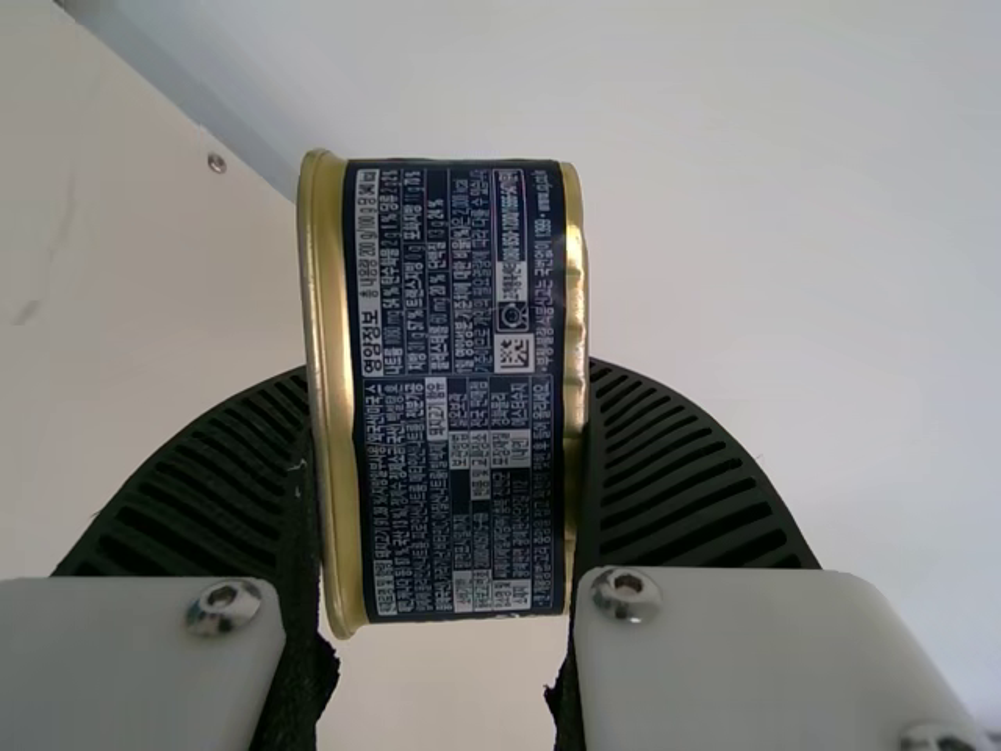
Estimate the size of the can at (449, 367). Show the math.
True size ≈ 8.1 cm
Edges: (436, 161), (466, 617)
Size in the image = sqrt((466 - 436)^2 + (617 - 161)^2) = 457 px
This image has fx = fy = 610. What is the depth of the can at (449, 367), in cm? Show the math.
Depth = focal length * true size / size in the image = 610 * 8.1 / 457 = 10.8 cm
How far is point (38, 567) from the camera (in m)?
0.307
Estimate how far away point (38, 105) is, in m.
0.358
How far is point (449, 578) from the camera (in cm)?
11.0
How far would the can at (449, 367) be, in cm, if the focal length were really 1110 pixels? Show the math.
Depth = focal length * true size / size in the image = 1110 * 8.1 / 457 = 19.7 cm
